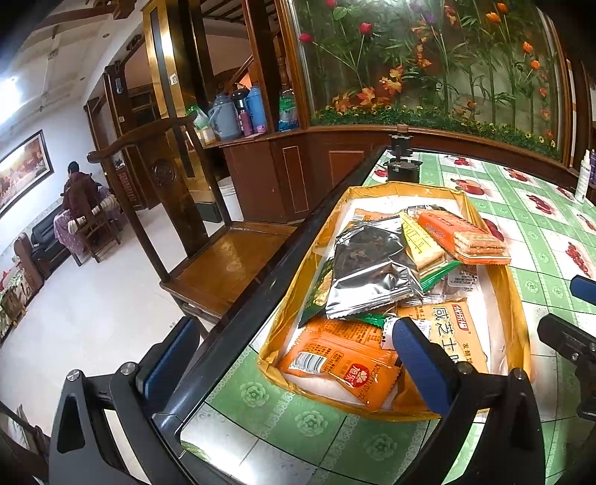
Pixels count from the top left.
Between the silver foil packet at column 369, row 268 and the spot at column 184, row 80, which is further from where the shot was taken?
The spot at column 184, row 80 is the more distant one.
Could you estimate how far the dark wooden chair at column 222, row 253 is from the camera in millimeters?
About 802 mm.
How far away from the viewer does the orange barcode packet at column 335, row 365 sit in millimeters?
Somewhere near 142 mm.
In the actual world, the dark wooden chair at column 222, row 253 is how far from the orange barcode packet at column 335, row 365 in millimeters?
My estimate is 725 mm.
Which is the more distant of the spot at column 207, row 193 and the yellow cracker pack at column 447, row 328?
I think the spot at column 207, row 193.
